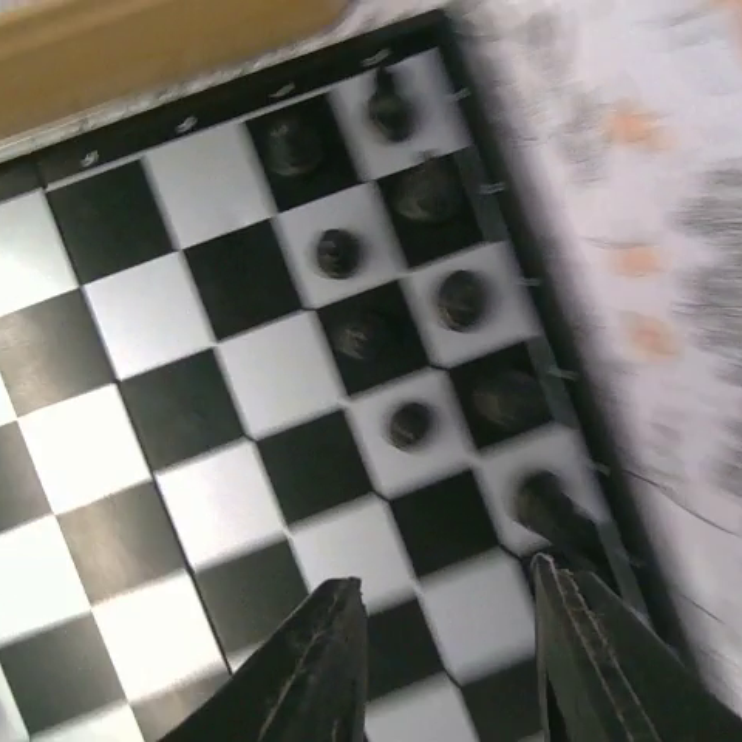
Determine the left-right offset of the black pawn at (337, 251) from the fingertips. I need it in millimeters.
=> 41 millimeters left
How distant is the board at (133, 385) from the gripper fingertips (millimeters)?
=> 154 millimeters
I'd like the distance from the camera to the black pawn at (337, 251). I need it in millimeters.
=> 207 millimeters
